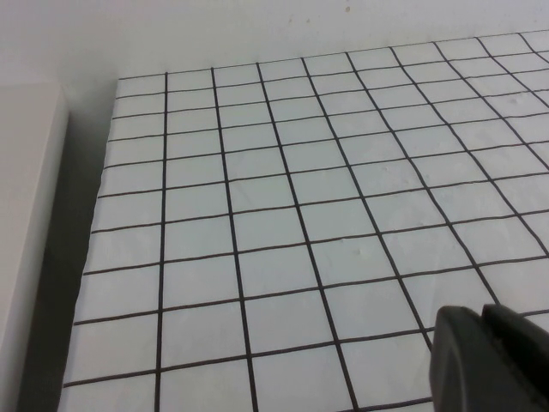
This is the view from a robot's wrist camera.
1. Where in the image do you see a pale ledge, and how far from the camera (in inches)?
(27, 223), 16.2 inches
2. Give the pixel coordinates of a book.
not in this picture
3. How far does the spot at (414, 136) sit from the spot at (521, 62), in inches? Number only.
7.8
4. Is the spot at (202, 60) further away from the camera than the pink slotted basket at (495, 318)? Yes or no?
not in frame
5. Estimate the camera's range to the spot at (496, 268). Answer in inches. Number only.
13.9
